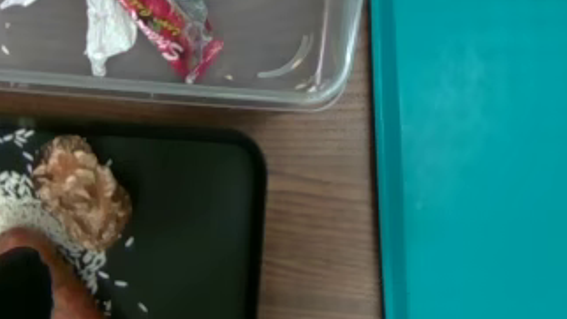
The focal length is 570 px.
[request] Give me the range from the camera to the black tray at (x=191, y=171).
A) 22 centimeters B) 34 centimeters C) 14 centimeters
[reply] B
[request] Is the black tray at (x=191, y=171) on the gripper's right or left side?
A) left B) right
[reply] A
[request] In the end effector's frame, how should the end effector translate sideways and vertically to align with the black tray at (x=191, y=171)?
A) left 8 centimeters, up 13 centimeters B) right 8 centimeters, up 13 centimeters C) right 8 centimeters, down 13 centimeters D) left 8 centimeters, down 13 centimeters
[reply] D
